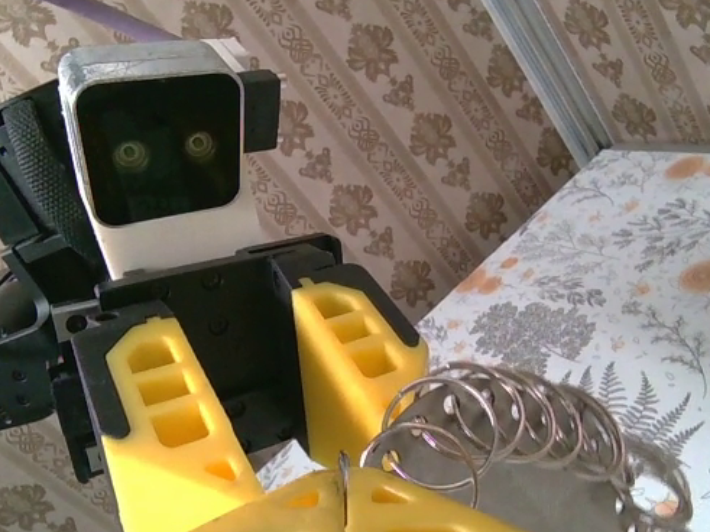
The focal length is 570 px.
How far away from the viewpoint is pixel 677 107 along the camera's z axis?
26.19 inches

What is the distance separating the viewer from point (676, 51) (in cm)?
61.1

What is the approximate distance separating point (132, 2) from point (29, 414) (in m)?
0.519

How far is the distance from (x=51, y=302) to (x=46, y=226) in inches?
1.40

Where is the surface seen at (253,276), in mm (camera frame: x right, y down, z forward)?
(-32, 3, 177)

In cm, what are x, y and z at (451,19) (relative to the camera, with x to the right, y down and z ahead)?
(12.3, -31.3, 72.8)

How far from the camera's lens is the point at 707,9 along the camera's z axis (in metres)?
0.549

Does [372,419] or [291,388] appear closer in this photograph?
[372,419]

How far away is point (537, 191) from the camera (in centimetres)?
82.4

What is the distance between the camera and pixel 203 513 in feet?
0.353

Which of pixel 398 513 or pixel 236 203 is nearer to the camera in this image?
pixel 398 513

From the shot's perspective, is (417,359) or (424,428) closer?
(424,428)

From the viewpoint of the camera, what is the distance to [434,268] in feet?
2.620

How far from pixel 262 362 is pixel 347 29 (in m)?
0.597

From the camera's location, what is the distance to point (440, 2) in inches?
28.28

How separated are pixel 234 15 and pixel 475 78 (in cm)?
31.7

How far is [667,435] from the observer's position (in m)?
0.407

